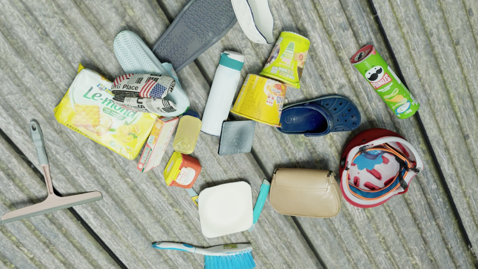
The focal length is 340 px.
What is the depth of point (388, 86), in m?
0.92
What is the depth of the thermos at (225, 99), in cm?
90.6
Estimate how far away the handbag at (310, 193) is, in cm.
99.2
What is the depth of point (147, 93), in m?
0.76
